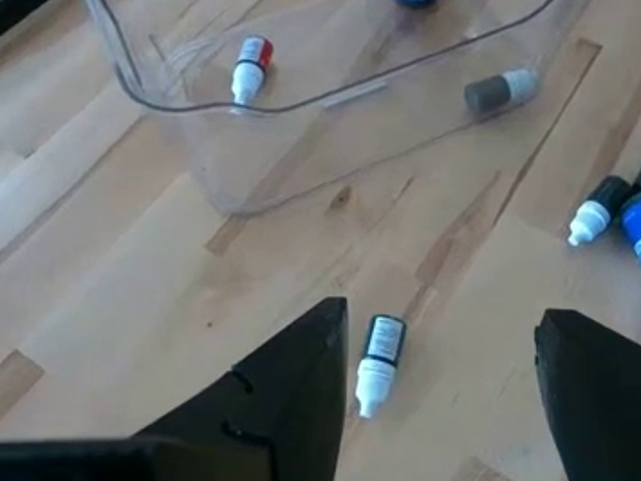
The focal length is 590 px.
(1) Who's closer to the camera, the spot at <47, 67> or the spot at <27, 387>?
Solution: spot at <27, 387>
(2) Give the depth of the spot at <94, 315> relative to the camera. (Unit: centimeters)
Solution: 32.6
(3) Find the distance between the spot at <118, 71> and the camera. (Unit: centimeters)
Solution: 40.4
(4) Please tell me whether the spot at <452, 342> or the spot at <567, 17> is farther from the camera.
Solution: spot at <567, 17>
